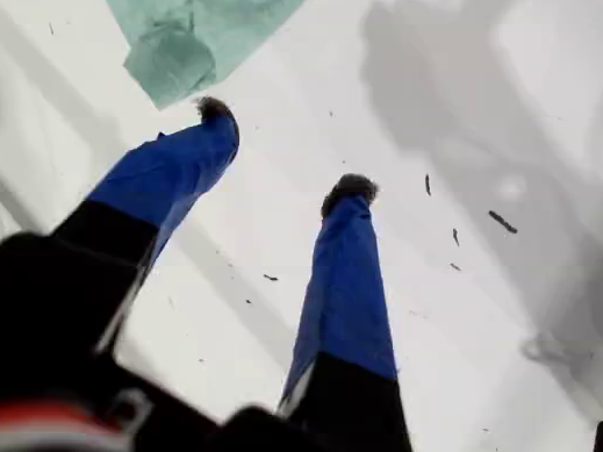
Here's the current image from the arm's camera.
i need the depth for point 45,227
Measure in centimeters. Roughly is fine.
51 centimeters
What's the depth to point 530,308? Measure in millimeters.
276 millimeters
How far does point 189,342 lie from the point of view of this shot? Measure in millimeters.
447 millimeters
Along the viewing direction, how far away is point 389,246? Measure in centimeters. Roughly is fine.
31 centimeters
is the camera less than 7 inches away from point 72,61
no
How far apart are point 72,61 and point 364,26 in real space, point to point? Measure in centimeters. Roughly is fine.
24 centimeters
